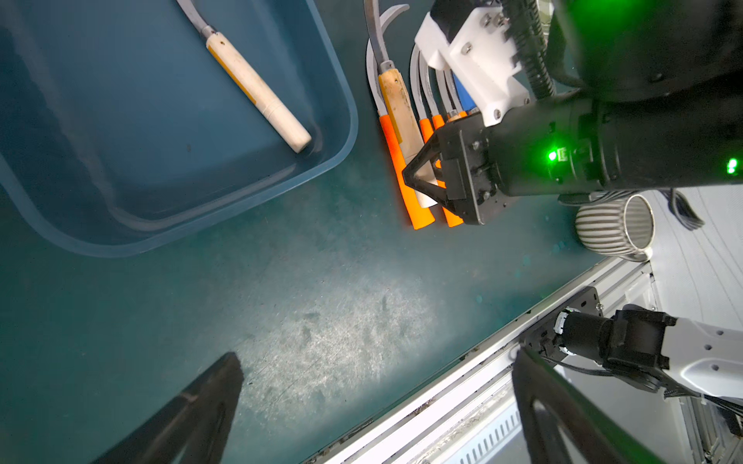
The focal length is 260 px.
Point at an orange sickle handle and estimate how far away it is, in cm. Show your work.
Position in the image: (422, 218)
Opposite edges: (381, 116), (425, 226)
Span in the image = √((425 − 381)² + (226 − 116)²) = 118 px
Actual span ≈ 14.3 cm
Distance from the camera = focal length × actual span / span in the image = 260 × 14.3 / 118 = 31.5 cm
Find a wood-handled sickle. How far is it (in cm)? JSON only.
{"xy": [225, 53], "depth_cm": 25.8}
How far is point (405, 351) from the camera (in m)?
0.34
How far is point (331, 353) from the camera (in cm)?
30.1
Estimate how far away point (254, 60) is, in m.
0.29
